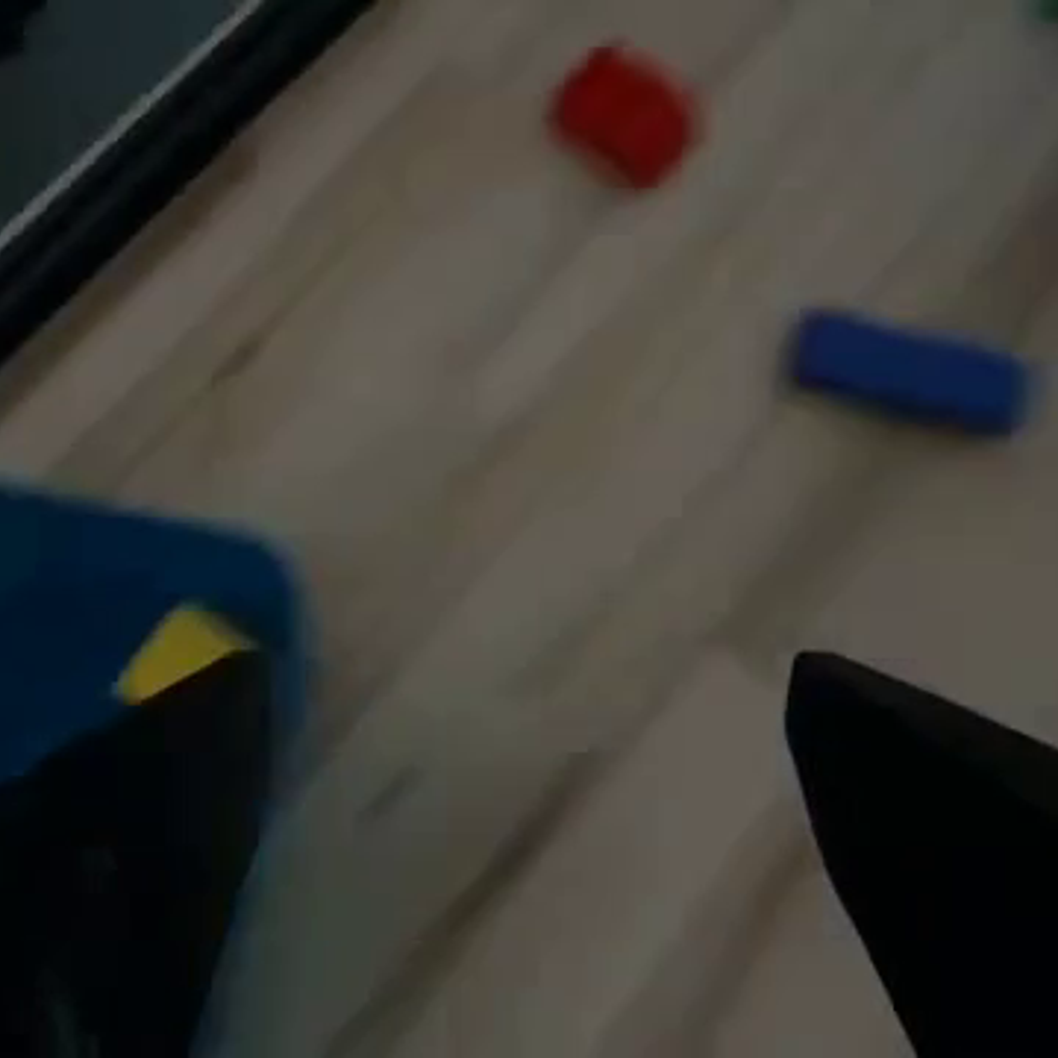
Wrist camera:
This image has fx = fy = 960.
[request] Which border of the frame, right or left, lies furthest from the yellow block at column 189, row 642?
[reply] Right.
[request] Which half of the frame is the better place to drop a tool that must not touch the blue block at column 927, row 377, left or right?
[reply] Left.
[request] Someone meant to say 'the left one' of the blue block at column 927, row 377 and the yellow block at column 189, row 642, as the camera sees them, but said 'the right one' by mistake. Which did they intend, the blue block at column 927, row 377 or the yellow block at column 189, row 642?
[reply] The yellow block.
